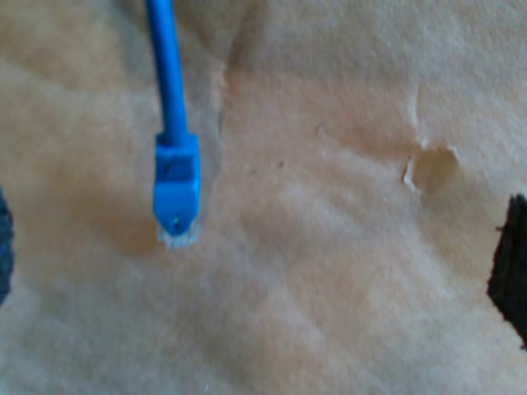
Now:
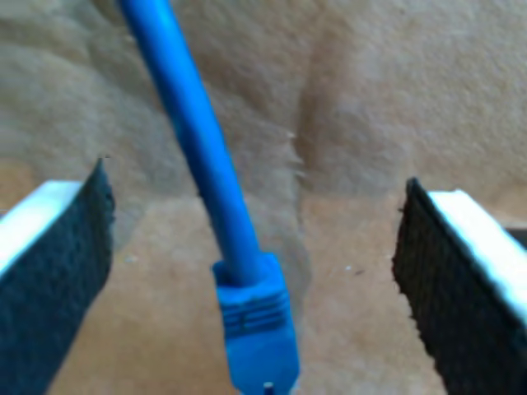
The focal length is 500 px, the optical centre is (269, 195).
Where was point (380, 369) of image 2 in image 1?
[255, 245]
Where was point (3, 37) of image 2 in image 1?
out of view
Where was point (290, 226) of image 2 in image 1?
[212, 130]
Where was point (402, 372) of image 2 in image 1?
[270, 250]
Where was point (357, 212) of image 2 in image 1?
[258, 131]
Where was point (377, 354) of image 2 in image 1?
[255, 234]
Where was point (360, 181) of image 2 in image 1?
[263, 109]
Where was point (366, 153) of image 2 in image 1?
[269, 91]
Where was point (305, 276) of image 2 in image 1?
[216, 168]
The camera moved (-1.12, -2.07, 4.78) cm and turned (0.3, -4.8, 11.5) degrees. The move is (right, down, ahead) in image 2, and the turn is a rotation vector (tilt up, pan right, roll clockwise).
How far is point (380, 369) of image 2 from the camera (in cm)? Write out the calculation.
Match in image 1: (255, 245)
Lens distortion: small
Corrected for the turn = (255, 245) rotated by (-0.3, 4.8, -11.5) degrees = (307, 245)
Disparity in y = 245 - 369 = -124 px
Pixels from centre = 245 - 195 = 50 px
Depth = (focal length × move down - pixels from centre × move ahead) / disparity = (500 × (-2.07) - 50 × 4.78) / (-124) = (-1035 - 239) / (-124) = -1274 / (-124) = 10.3 cm
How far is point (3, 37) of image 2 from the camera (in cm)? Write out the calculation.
Match in image 1: out of view, so can't triangulate
Depth ≈ 7.8 cm
